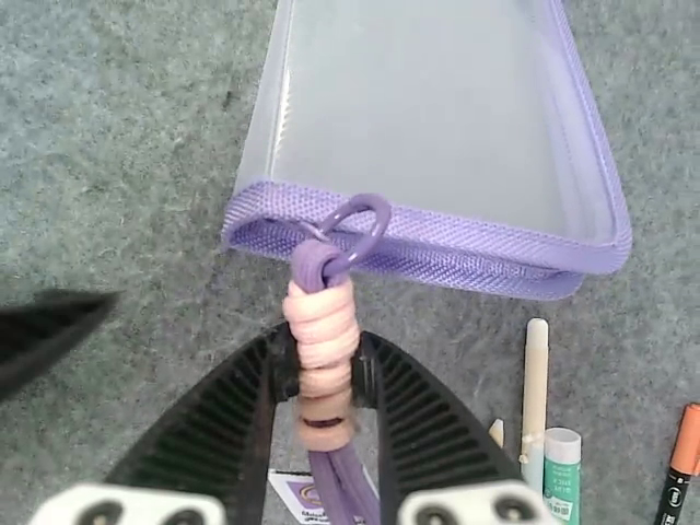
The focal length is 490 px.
Find the depth of point (446, 264). No need to be exact.
Roughly 19 cm from the viewpoint.
Given point (637, 103) and point (326, 494), return the one closer to the camera.
It's point (326, 494).
i need the depth for point (42, 135)
No need to be exact.
Around 24 cm.
Find the distance between point (427, 333) and the camera. No need to be exact.
I'd say 27 cm.
Depth reading at point (121, 221)? No need to be exact.
Looks like 24 cm.
